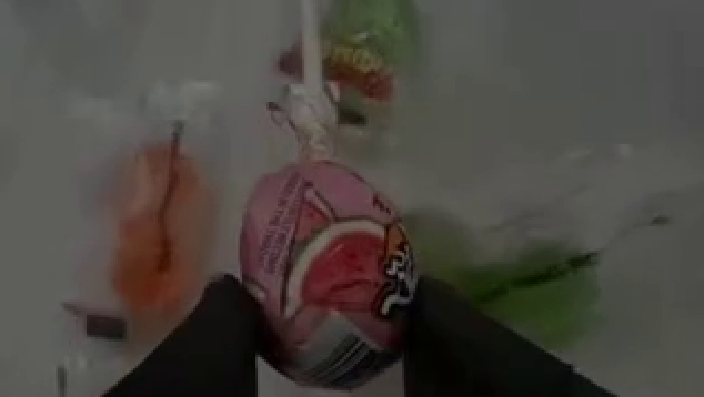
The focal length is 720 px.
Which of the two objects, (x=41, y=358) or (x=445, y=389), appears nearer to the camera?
(x=445, y=389)

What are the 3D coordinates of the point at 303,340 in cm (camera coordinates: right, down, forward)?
(-0.7, 1.9, 9.6)

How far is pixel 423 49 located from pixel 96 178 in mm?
91

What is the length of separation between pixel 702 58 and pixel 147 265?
12.6 cm

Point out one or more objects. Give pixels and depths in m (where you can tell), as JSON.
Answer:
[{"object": "orange sweet", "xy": [154, 209], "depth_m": 0.159}, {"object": "green lollipop", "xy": [371, 36], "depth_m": 0.175}, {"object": "white stick", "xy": [307, 27]}, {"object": "pink lollipop", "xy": [323, 293], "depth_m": 0.096}]

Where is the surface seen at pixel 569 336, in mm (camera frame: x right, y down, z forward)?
(37, 24, 132)

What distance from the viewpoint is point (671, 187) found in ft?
0.478

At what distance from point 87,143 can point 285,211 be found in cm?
11.4

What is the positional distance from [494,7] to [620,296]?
86mm

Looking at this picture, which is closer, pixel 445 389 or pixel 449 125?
pixel 445 389

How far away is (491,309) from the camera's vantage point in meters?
0.127

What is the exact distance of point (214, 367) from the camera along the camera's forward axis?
74 mm

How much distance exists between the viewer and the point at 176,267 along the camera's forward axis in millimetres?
150

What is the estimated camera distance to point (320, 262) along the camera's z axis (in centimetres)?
9.7

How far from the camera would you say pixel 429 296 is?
0.329 feet

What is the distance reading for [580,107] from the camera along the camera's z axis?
162mm

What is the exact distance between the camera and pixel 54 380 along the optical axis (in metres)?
0.149

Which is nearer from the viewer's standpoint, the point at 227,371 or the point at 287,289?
the point at 227,371
